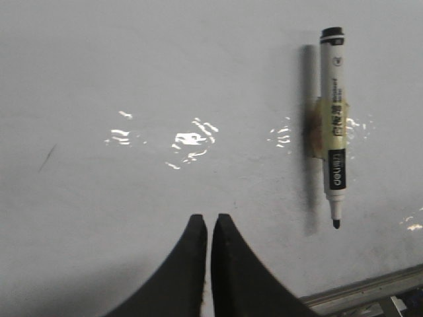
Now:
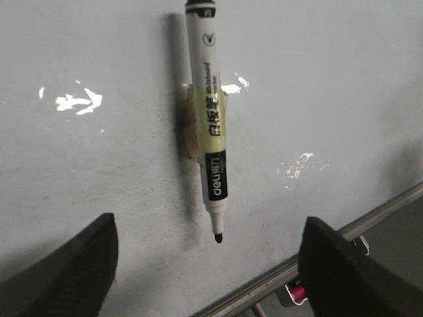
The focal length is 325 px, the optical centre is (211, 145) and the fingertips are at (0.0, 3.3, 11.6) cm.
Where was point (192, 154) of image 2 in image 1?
[316, 153]
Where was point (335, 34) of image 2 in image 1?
out of view
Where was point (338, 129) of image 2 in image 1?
out of view
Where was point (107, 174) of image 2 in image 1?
[253, 161]
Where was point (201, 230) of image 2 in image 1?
[320, 221]
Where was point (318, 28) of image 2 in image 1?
out of view
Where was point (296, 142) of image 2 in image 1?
[412, 157]
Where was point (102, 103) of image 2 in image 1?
[254, 109]
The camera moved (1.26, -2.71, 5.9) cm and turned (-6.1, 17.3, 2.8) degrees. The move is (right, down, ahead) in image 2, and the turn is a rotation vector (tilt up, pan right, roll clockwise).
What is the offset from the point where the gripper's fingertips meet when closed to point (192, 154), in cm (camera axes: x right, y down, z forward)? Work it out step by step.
Same point in image 1: (316, 153)
Lens distortion: small
With the camera's turn undone = (316, 153) rotated by (6.1, -17.3, -2.8) degrees = (214, 116)
Parallax in y = 116 - 154 = -38 px
Pixels from centre = 116 - 145 = -29 px
Depth = (focal length · move down - pixels from centre · move ahead) / parallax = (325 · (-2.71) - (-29) · 5.9) / (-38) = (-880.75 - (-171.1)) / (-38) = -709.65 / (-38) = 18.7 cm
Right of the camera = (x - centre x) · depth / focal length = (192 - 211) · 18.7 / 325 = -1.1 cm
Down from the camera = (y - centre y) · depth / focal length = (154 - 145) · 18.7 / 325 = 0.5 cm
From the fingertips = (right, down, depth) - fingertips = (-1.1, 0.5, 18.7) - (0.0, 3.3, 11.6) = (-1.1, -2.8, 7.1) cm
Is that point where the fingertips would close? no
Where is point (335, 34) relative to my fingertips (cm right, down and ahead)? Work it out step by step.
Same point in image 1: out of view, so can't triangulate
Depth by eye ≈ 26.5 cm
Right of the camera = (x - centre x) · depth / focal length = (335 - 211) · 26.5 / 325 = 10.1 cm
Down from the camera = (y - centre y) · depth / focal length = (34 - 145) · 26.5 / 325 = -9.1 cm
From the fingertips = (right, down, depth) - fingertips = (10.1, -9.1, 26.5) - (0.0, 3.3, 11.6) = (10.1, -12.4, 14.9) cm
Is that point where the fingertips would close? no
